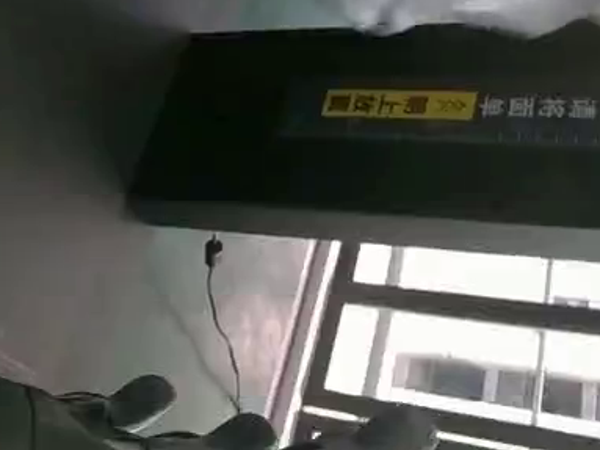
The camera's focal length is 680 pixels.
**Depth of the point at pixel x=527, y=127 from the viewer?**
Approximately 37.4cm.

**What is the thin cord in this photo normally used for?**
A cord like that is normally used to carry power or data to a device.

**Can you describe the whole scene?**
A large dark panel with white Chinese text and a yellow label fills the upper part of the view, with some pale, crumpled-looking material at the top edge. Below it, a thin black cord hangs in front of a light wall, and a bright window with dark frames is on the right. The rounded dark tips of a gripper show along the bottom.

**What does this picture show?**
It shows a dark, flat panel with Chinese writing on it, seen at an odd angle near a bright window, with dark gripper fingers along the bottom edge.

